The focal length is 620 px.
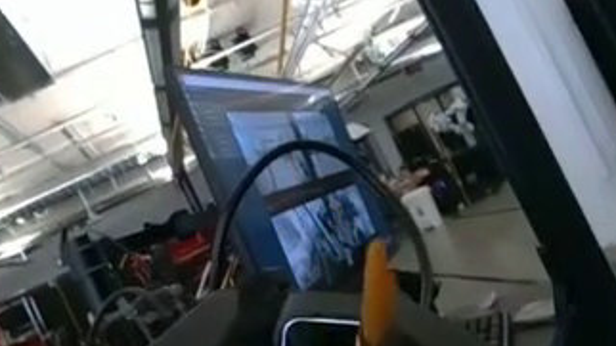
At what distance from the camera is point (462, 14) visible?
555 mm

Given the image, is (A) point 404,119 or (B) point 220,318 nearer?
(B) point 220,318

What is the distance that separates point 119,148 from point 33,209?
0.81 metres

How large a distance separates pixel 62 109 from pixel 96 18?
1056mm

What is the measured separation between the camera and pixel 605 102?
3.95 meters

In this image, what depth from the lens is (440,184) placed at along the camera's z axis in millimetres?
5007

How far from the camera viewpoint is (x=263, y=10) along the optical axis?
15.269ft

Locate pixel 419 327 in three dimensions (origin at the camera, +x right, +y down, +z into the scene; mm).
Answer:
(16, 23, 91)

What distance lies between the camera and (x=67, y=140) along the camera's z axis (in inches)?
184.95

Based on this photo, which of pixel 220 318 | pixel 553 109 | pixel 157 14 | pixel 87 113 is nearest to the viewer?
pixel 220 318

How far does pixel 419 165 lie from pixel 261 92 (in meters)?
4.08

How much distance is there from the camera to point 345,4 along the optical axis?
16.005 feet

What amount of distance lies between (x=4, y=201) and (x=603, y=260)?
4.72 meters

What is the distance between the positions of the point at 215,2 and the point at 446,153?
6.992 ft

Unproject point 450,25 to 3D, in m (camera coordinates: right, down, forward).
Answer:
(0.121, -0.126, 0.554)

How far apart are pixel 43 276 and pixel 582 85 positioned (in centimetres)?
395.1

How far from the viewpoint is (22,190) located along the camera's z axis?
456.5cm

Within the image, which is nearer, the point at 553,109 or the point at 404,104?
the point at 553,109

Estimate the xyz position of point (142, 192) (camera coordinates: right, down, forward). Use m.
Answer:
(-1.300, 0.151, 4.759)

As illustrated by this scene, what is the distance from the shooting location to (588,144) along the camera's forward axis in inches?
150.74

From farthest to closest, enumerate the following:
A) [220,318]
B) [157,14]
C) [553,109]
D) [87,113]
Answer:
[87,113] > [553,109] > [157,14] > [220,318]

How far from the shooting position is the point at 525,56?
3.84m

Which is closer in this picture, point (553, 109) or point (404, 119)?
point (553, 109)
